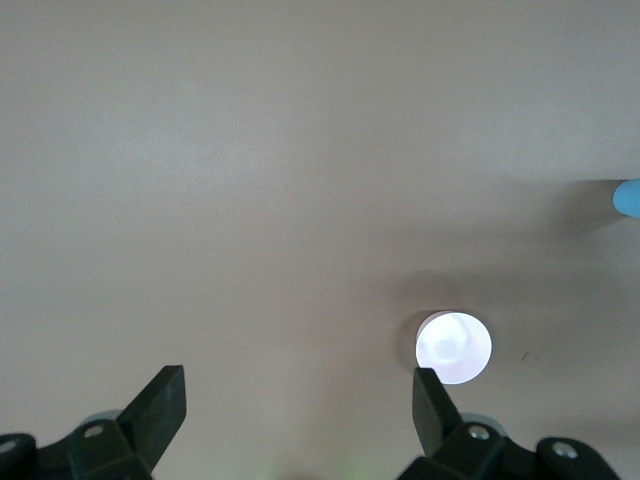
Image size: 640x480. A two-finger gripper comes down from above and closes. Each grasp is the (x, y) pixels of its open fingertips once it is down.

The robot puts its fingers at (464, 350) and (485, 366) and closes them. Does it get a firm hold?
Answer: Yes

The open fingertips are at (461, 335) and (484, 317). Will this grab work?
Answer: Yes

